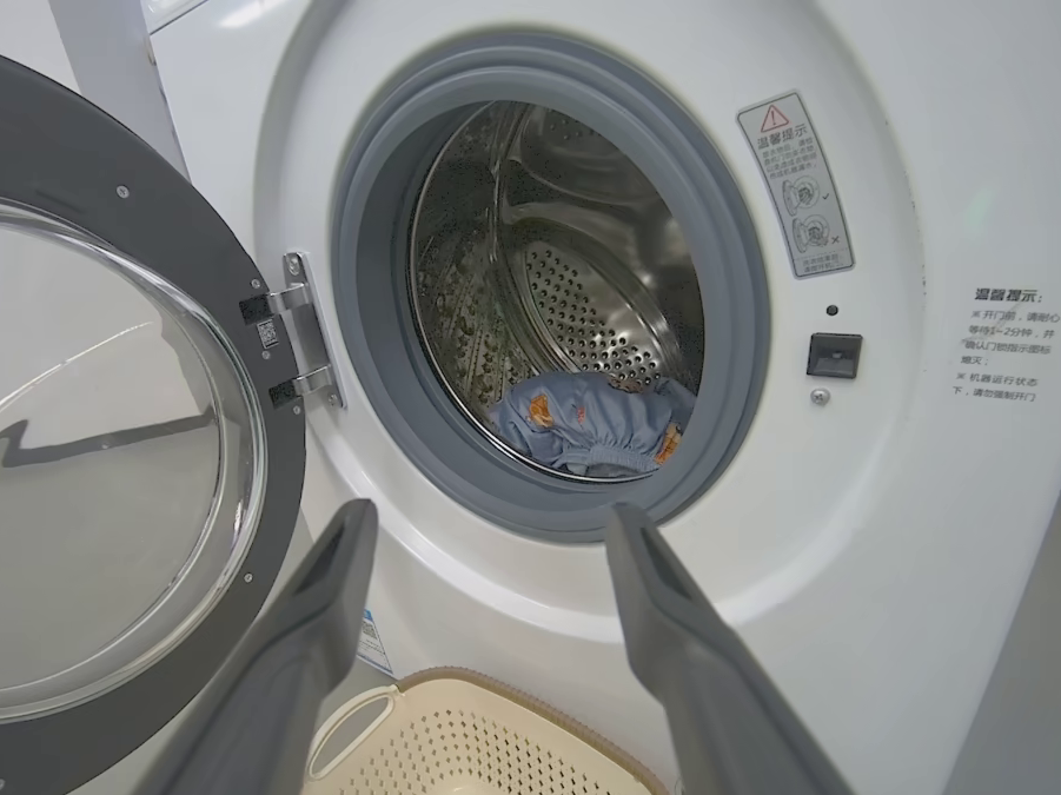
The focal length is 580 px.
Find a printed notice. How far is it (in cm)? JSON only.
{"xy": [775, 121], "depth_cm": 24.4}
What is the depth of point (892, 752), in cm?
32.1
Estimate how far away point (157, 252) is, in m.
0.401
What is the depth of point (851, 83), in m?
0.218
